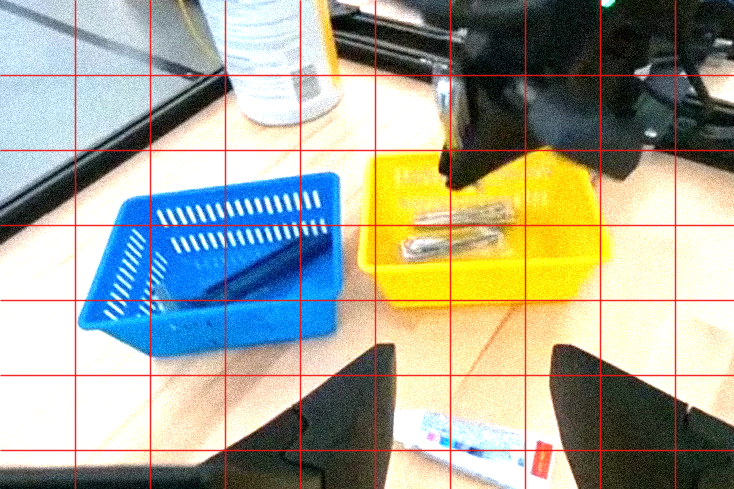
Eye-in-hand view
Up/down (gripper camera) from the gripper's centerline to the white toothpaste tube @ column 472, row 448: Down
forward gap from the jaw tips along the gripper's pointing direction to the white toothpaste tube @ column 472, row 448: 13.1 centimetres
